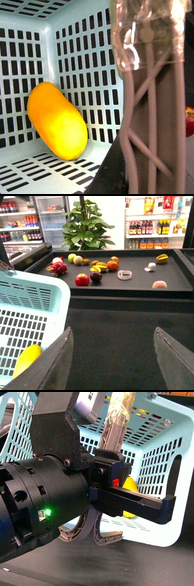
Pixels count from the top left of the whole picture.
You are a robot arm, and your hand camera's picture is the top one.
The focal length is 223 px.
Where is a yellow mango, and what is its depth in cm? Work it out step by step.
Pixel: (57, 121)
Endpoints: (32, 90), (82, 152)
Size in the image = sqrt((82 - 32)**2 + (152 - 90)**2) = 80 px
Real size ~ 11.0 cm
Distance from the camera = focal length * real size / size in the image = 223 * 11.0 / 80 = 30.7 cm
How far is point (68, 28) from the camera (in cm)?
31.0
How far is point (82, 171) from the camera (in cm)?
25.7
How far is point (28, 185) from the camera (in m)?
0.235
